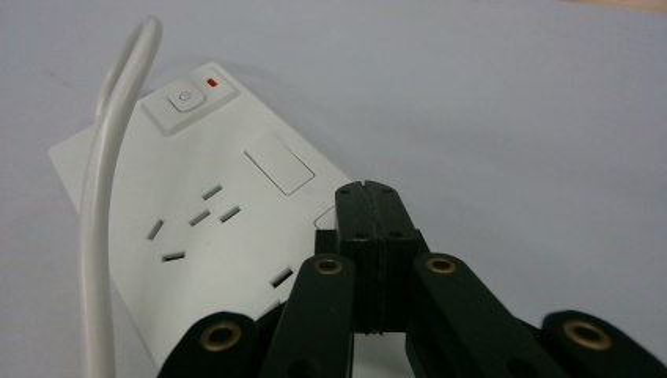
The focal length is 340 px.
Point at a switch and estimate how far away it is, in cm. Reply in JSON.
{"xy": [186, 98], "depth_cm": 15.4}
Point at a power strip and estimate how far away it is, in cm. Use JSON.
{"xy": [225, 185], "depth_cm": 12.9}
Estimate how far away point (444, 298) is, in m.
0.061
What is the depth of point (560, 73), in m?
0.189
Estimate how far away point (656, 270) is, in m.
0.128
